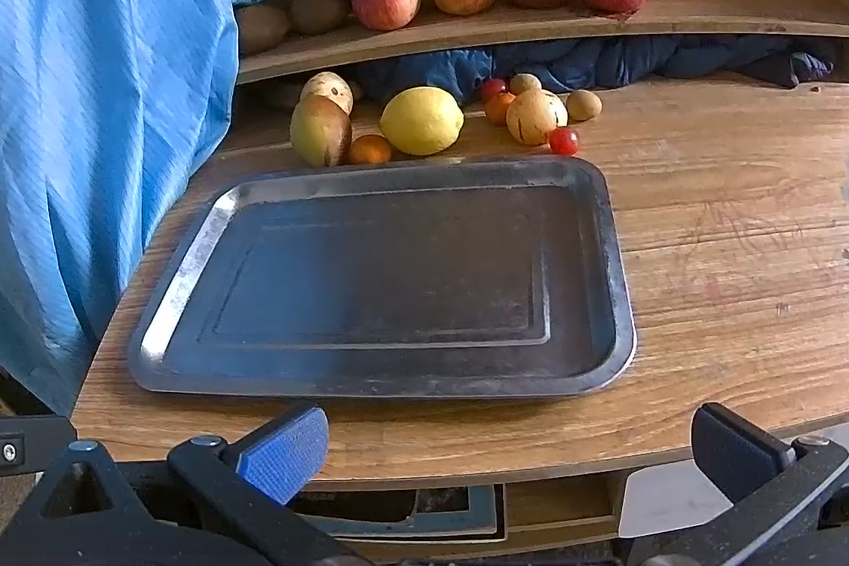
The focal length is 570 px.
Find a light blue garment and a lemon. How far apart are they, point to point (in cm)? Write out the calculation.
Light blue garment: pixel (69, 60), depth ≈ 30.7 cm
Lemon: pixel (421, 121), depth ≈ 41.0 cm
Offset across the image ≈ 27.1 cm
Depth offset = 41.0 - 30.7 = 10.3 cm
Straight-line distance = √(offset across the image² + depth offset²) = √(27.1² + 10.3²) = 29.0 cm
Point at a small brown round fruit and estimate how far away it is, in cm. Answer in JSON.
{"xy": [584, 105], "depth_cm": 45.3}
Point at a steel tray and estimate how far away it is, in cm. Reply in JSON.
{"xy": [412, 278], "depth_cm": 34.4}
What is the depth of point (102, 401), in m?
0.281
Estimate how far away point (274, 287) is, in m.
0.346
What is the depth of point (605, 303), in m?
0.308
